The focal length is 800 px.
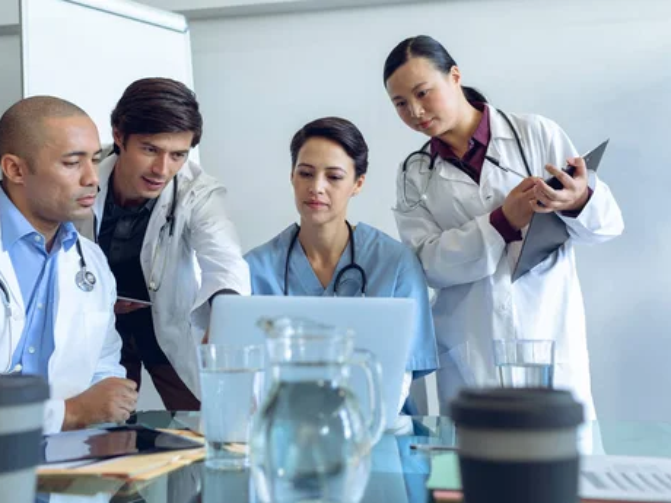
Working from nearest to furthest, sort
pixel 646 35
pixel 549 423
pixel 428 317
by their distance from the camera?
pixel 549 423 → pixel 428 317 → pixel 646 35

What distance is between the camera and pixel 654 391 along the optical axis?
2.86 metres

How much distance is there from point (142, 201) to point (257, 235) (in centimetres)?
94

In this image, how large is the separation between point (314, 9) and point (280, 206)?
77 cm

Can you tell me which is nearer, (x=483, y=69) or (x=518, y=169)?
(x=518, y=169)

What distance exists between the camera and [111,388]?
4.59 feet

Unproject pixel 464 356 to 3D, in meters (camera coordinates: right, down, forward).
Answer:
(0.34, 0.28, 2.13)

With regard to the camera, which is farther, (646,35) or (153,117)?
(646,35)

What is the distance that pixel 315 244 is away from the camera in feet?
6.84

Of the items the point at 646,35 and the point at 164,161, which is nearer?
the point at 164,161

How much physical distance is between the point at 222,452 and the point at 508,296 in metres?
1.21

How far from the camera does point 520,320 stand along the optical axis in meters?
2.10

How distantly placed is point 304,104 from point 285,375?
2491 mm

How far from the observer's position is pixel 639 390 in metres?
2.87

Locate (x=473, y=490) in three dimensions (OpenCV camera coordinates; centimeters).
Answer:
(10, 17, 56)

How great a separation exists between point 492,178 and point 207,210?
2.53 ft

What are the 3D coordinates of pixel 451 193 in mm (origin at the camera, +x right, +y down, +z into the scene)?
(317, -160, 2199)

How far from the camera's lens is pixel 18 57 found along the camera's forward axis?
10.7 ft

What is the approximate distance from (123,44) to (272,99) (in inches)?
24.0

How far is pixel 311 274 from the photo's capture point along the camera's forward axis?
79.5 inches

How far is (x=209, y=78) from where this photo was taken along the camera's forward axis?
317 centimetres

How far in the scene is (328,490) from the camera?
0.70 metres

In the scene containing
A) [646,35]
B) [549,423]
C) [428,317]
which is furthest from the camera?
[646,35]
